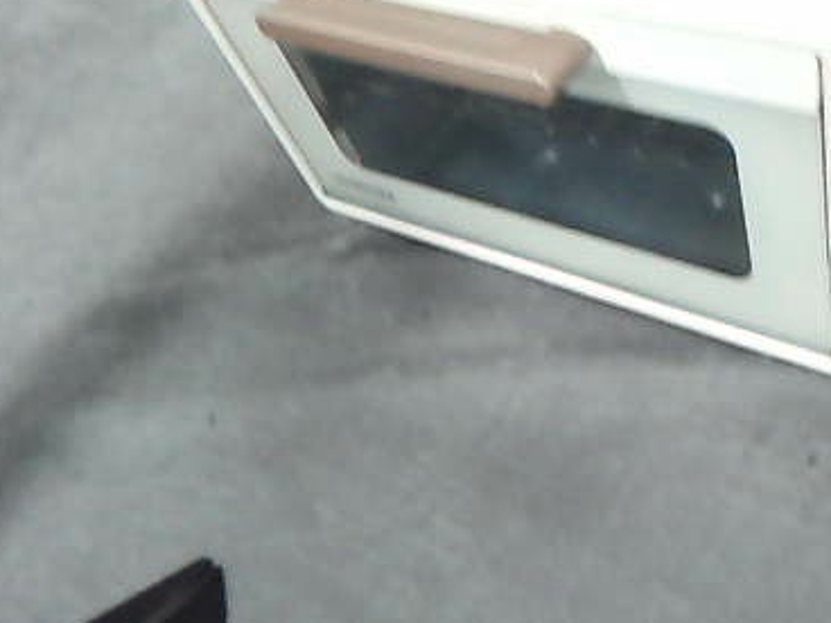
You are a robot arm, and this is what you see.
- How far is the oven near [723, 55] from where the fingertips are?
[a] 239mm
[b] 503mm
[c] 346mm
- [a]
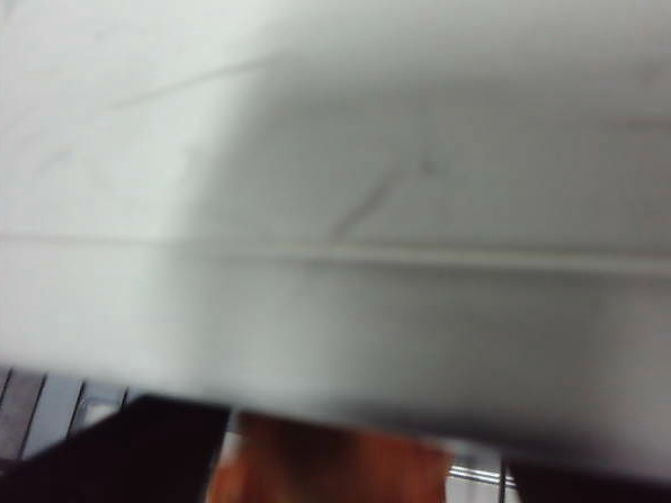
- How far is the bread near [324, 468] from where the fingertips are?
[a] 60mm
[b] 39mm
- [b]
